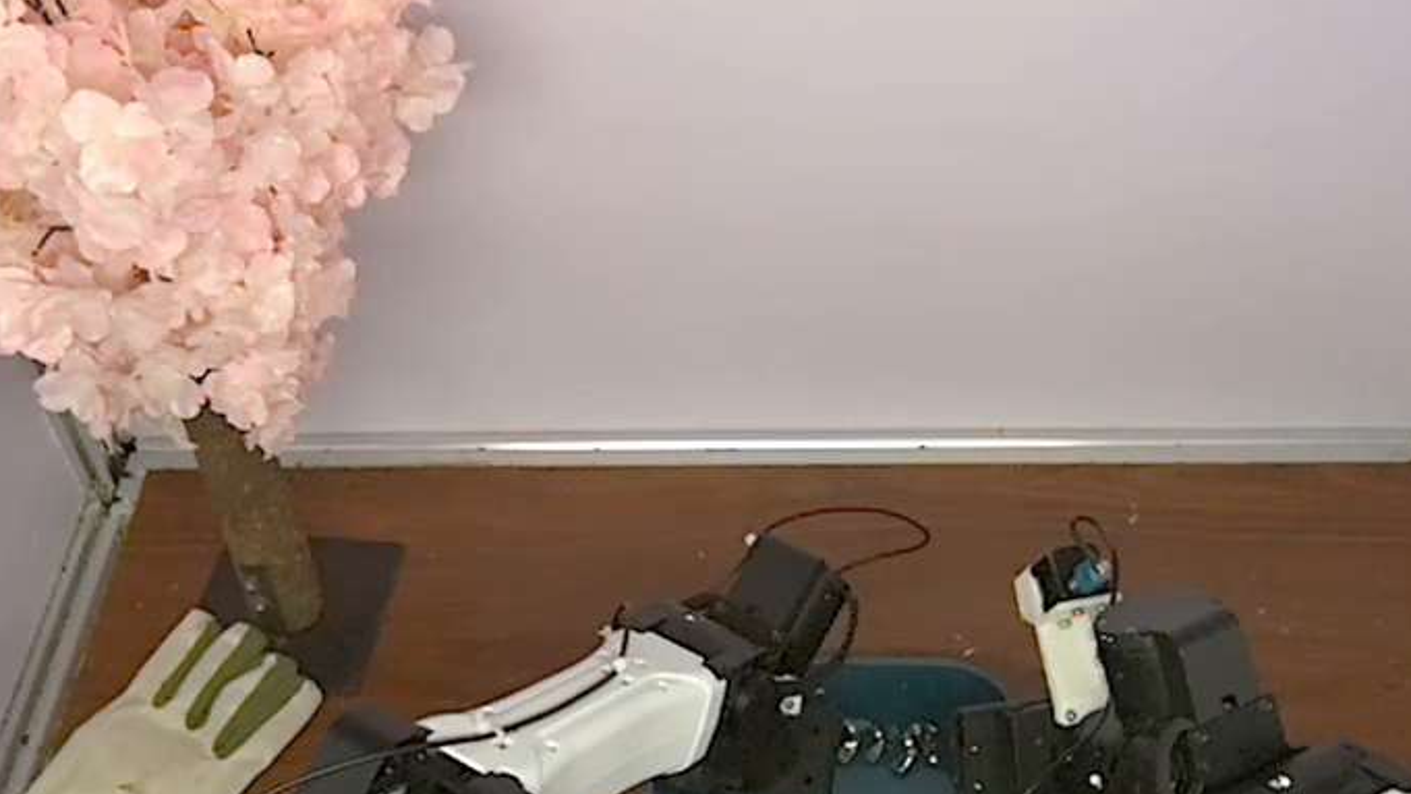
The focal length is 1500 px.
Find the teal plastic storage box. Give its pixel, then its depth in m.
(889, 720), 1.045 m
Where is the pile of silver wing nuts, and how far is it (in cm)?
(896, 745), 104.3 cm
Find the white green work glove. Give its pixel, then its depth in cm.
(168, 759), 104.7 cm
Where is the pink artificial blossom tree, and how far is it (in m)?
(102, 5), 0.684 m
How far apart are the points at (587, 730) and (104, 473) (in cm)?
77.8
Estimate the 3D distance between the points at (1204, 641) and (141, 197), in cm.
50.2
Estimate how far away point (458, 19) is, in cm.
108.0
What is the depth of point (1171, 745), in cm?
67.2
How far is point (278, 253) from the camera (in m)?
0.75
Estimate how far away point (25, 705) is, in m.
1.14
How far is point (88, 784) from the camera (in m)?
1.03
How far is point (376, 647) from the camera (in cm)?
111.9
